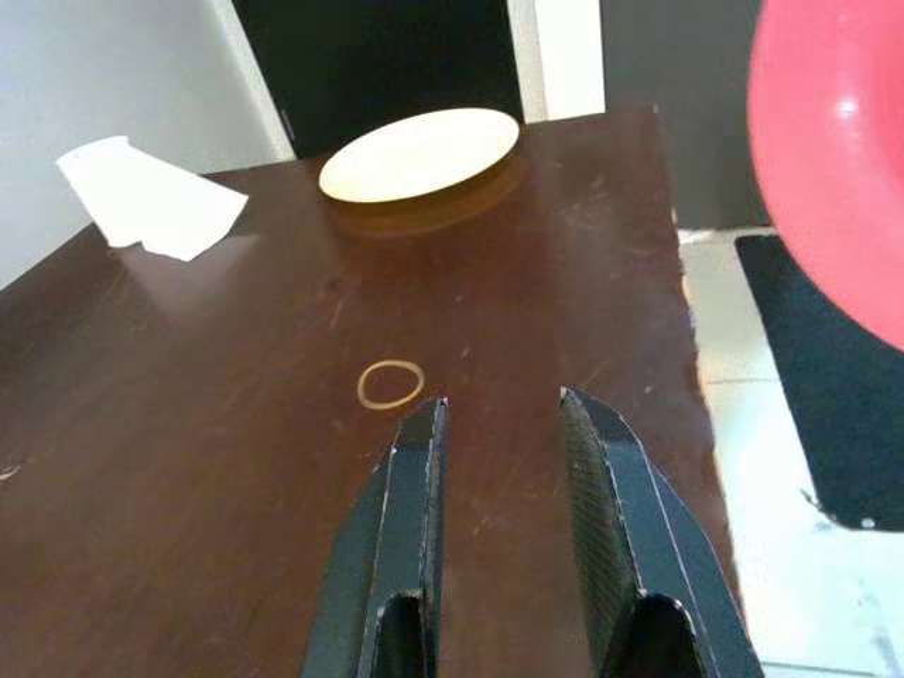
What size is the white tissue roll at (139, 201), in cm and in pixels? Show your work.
True span: about 18.6 cm
Edge pixels: (58, 162), (218, 240)
Span in the image = sqrt((218 - 58)^2 + (240 - 162)^2) = 178 px
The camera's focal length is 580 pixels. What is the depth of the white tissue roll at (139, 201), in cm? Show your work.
Distance from the camera = focal length * true span / span in the image = 580 * 18.6 / 178 = 60.6 cm
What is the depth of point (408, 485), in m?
0.081
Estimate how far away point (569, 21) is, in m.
1.215
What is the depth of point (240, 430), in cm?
34.0
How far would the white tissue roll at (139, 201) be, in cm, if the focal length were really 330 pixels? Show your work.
Distance from the camera = focal length * true span / span in the image = 330 * 18.6 / 178 = 34.5 cm
